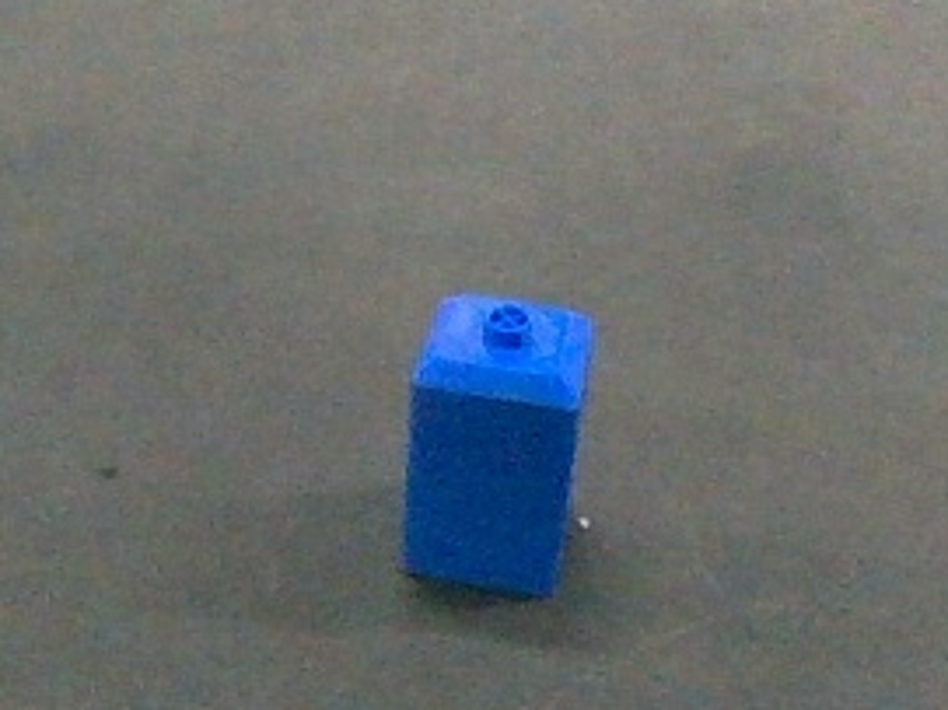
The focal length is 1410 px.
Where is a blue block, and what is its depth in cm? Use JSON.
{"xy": [498, 382], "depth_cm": 37.6}
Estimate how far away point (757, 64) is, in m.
0.79
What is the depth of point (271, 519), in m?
0.43
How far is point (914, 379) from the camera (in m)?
0.52
